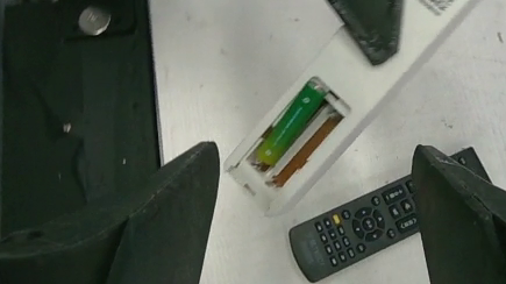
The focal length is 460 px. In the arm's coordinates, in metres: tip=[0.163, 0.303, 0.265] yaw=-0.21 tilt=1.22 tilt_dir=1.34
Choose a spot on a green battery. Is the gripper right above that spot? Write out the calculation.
Green battery: at (308, 100)
Going straight down, the gripper lands at: (307, 184)
Gap right in the image ≈ 0.000 m
Gap up in the image ≈ 0.035 m
Image right, in the arm's axes = (cos(yaw), sin(yaw)) = (cos(-0.21), sin(-0.21)) = (0.978, -0.208)
Image up, in the arm's axes = (-sin(yaw), cos(yaw)) = (0.208, 0.978)
Move = gap right × image right + gap up × image up = 0.000 × (0.978, -0.208) + 0.035 × (0.208, 0.978) = (0.007, 0.034) m
New position = tip + move = (0.163, 0.303) + (0.007, 0.034) = (0.170, 0.337) m
Distance to move = √(0.007² + 0.034²) = 0.035 m
Lined up (within 0.02 m)? 0.035 ≥ 0.02, so no
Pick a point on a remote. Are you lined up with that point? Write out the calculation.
Remote: at (334, 240)
Going straight down, the gripper lands at: (307, 184)
Gap right in the image ≈ 0.029 m
Gap up in the image ≈ -0.013 m
Image right, in the arm's axes = (cos(yaw), sin(yaw)) = (cos(-0.21), sin(-0.21)) = (0.978, -0.208)
Image up, in the arm's axes = (-sin(yaw), cos(yaw)) = (0.208, 0.978)
Move = gap right × image right + gap up × image up = 0.029 × (0.978, -0.208) + (-0.013) × (0.208, 0.978) = (0.026, -0.019) m
New position = tip + move = (0.163, 0.303) + (0.026, -0.019) = (0.189, 0.284) m
Distance to move = √(0.026² + (-0.019)²) = 0.032 m
Lined up (within 0.02 m)? 0.032 ≥ 0.02, so no
